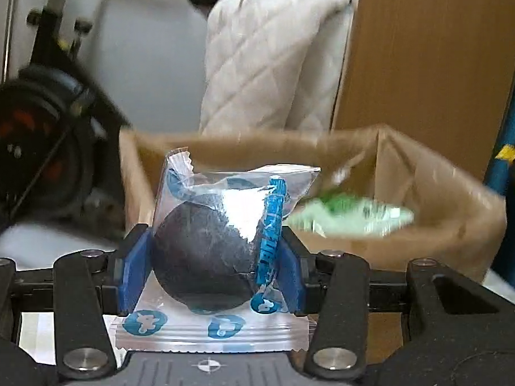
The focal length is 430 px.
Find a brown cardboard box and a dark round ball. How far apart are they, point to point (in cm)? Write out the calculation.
Brown cardboard box: at (403, 176), depth ~ 41.9 cm
Dark round ball: at (204, 264), depth ~ 13.2 cm
Gap across the image ~ 20.1 cm
Depth gap = 41.9 - 13.2 = 28.7 cm
Total distance = sqrt(gap across the image**2 + depth gap**2) = sqrt(20.1**2 + 28.7**2) = 35.0 cm
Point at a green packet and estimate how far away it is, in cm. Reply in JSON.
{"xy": [333, 215], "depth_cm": 38.1}
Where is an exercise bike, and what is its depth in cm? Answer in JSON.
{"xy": [50, 125], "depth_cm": 123.8}
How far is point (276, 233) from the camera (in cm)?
13.6
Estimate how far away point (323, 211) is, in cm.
39.0
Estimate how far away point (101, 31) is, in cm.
146.3
